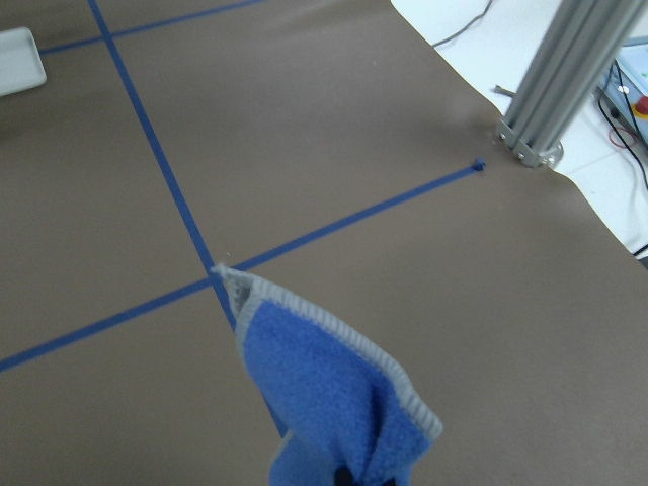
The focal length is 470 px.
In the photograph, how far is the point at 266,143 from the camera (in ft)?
1.789

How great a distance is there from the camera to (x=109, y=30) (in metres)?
0.634

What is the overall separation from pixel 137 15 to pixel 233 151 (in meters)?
0.292

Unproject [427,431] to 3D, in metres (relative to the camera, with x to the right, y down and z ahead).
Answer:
(0.032, 0.060, 0.147)

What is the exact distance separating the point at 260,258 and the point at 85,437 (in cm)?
20.9

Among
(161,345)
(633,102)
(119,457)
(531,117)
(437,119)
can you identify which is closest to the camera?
(119,457)

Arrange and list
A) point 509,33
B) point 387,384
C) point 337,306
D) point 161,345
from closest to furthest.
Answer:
point 387,384, point 161,345, point 337,306, point 509,33

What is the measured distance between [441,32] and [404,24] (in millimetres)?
205

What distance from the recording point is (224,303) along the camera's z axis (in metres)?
0.436

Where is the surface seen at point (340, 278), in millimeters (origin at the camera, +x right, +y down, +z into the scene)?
(15, 37, 458)

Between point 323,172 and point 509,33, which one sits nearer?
point 323,172

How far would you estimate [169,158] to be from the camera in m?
0.524

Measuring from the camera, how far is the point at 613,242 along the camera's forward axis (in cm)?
50.1

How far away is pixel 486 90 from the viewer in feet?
2.540

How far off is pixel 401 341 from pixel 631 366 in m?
0.213

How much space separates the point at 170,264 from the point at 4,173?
0.219m

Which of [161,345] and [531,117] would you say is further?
[531,117]

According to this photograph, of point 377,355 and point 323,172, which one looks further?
point 323,172

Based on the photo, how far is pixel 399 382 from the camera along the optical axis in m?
0.157

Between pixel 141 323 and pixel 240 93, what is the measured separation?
0.313 meters

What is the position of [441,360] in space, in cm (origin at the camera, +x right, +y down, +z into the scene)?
(10.5, 10.7, 42.1)

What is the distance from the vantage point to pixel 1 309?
0.419m

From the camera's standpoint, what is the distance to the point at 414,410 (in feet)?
0.490
